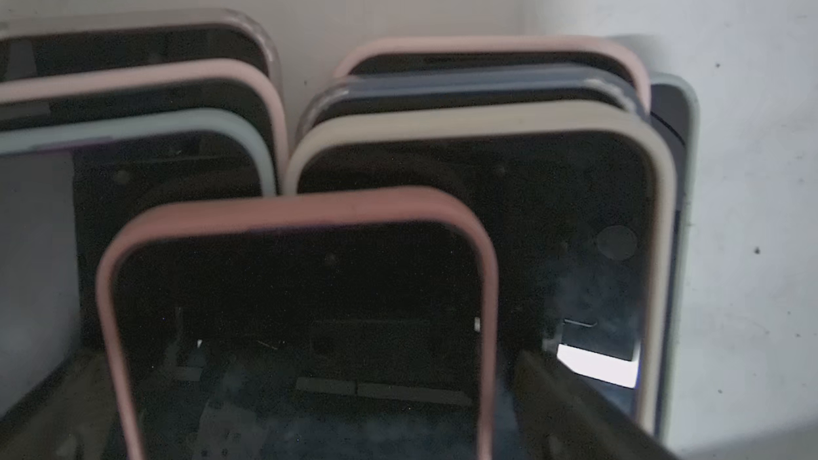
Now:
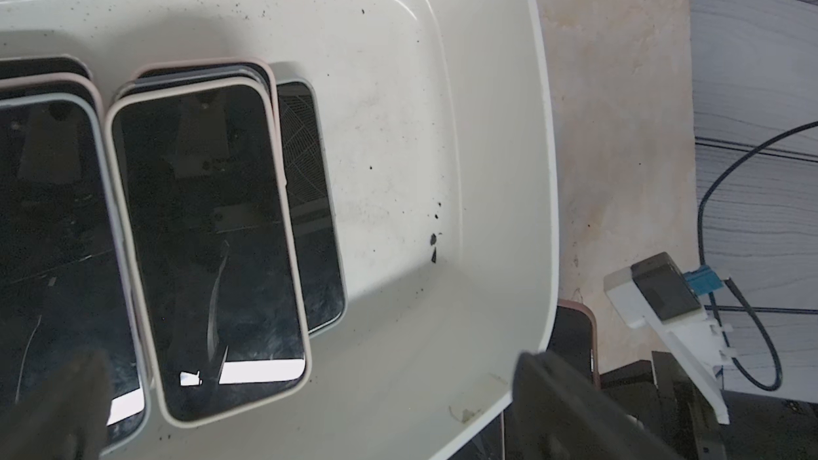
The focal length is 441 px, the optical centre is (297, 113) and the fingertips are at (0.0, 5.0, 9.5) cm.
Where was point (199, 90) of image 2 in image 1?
[511, 132]
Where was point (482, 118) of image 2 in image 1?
out of view
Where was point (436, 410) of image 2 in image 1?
out of view
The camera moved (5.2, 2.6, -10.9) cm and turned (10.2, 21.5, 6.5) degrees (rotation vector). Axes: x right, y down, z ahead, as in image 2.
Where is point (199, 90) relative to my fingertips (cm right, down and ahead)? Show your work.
In image 1: (511, 132)
Lens distortion: small
With the camera's turn undone = (511, 132) rotated by (-10.2, -21.5, -6.5) degrees = (338, 193)
Disparity in x = 338 − 199 = 139 px
Pixels from centre = 338 − 297 = 41 px
Depth = (focal length × move right − pixels from centre × move ahead) / disparity = (441 × 5.2 − 41 × (-10.9)) / 139 = (2293.2 − (-446.9)) / 139 = 2740.1 / 139 = 19.7 cm
Right of the camera = (x − centre x) × depth / focal length = (199 − 297) × 19.7 / 441 = -4.4 cm
Down from the camera = (y − centre y) × depth / focal length = (90 − 113) × 19.7 / 441 = -1.0 cm
Offset = (right, down, depth) − fingertips = (-4.4, -1.0, 19.7) − (0.0, 5.0, 9.5) = (-4.4, -6.0, 10.2) cm
If I closed now, would that point be between the fingertips? no
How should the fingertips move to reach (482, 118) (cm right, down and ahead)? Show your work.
In image 1: out of view, so can't triangulate
Depth ≈ 31.2 cm
Right of the camera = (x − centre x) × depth / focal length = (482 − 297) × 31.2 / 441 = 13.1 cm
Down from the camera = (y − centre y) × depth / focal length = (118 − 113) × 31.2 / 441 = 0.4 cm
Offset = (right, down, depth) − fingertips = (13.1, 0.4, 31.2) − (0.0, 5.0, 9.5) = (13.1, -4.6, 21.7) cm
If I closed now, would that point be between the fingertips? no
